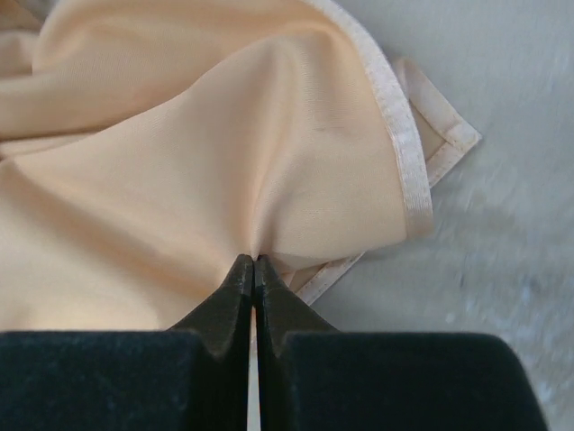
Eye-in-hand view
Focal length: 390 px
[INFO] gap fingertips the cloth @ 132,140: 7 centimetres
